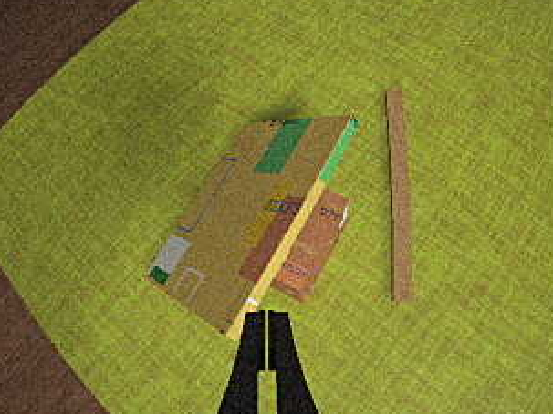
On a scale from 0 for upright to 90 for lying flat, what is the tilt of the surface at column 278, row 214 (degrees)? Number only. 52
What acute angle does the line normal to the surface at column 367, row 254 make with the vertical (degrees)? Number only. 0
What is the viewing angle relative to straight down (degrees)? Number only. 22
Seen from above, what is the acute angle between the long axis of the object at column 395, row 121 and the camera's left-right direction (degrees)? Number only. 85
